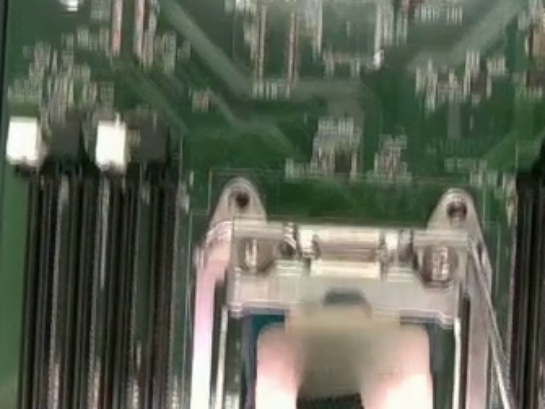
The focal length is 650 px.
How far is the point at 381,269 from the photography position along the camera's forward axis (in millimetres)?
161

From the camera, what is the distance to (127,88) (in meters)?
0.166

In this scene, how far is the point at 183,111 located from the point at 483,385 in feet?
0.340

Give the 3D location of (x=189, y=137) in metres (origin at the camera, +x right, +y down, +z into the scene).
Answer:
(-0.021, -0.017, 0.166)

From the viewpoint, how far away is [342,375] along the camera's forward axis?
0.526 feet

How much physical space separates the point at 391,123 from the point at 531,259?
50mm

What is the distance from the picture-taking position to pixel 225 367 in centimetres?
16.6

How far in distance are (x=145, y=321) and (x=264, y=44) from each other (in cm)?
7.7

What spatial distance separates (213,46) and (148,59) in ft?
0.056

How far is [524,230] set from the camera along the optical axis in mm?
163

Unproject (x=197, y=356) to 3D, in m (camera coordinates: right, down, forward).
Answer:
(-0.019, 0.038, 0.167)

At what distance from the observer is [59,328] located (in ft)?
0.549

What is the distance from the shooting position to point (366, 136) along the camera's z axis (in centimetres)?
16.6

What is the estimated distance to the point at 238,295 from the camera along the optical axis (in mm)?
162

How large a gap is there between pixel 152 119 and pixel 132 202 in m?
0.022

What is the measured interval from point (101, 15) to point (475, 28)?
97 mm

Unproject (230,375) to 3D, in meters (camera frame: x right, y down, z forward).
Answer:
(-0.011, 0.043, 0.166)

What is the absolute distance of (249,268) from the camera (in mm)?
162
